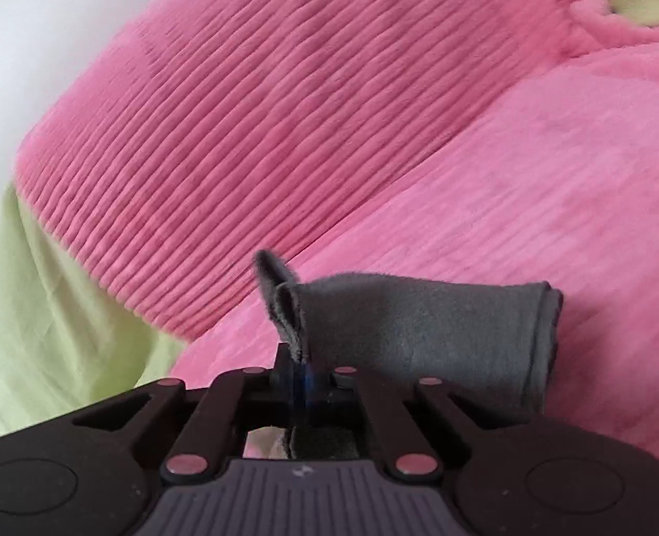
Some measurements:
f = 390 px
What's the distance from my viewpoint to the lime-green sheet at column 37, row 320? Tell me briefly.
Roughly 57.4 cm from the viewpoint.
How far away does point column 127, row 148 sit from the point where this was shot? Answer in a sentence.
I'd say 42.7 cm.
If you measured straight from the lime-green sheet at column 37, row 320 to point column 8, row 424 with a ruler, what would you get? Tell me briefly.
Around 47.0 cm, point to point.
